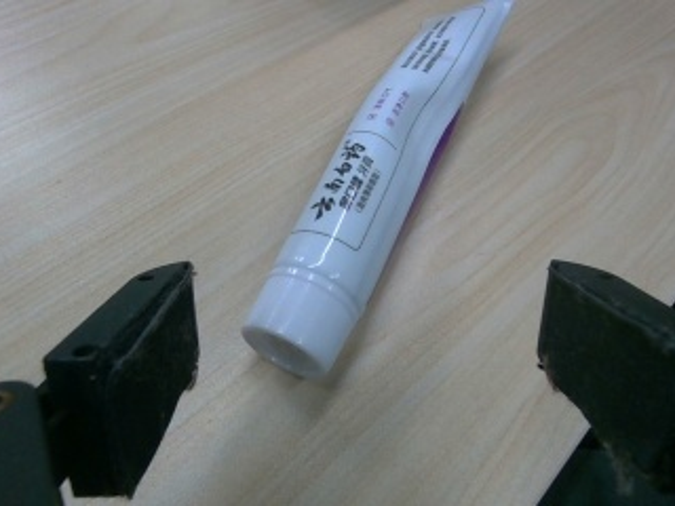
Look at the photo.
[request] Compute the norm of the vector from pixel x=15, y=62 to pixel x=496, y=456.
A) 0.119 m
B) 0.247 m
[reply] B
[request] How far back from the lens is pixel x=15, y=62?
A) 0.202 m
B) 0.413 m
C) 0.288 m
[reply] A
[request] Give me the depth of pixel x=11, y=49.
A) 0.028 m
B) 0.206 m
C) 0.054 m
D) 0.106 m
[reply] B
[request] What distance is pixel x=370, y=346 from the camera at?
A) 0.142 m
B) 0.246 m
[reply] A
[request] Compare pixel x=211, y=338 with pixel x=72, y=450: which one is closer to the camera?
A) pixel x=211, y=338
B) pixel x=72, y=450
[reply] B
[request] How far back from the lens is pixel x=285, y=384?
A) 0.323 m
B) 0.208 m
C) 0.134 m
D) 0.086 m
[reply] C
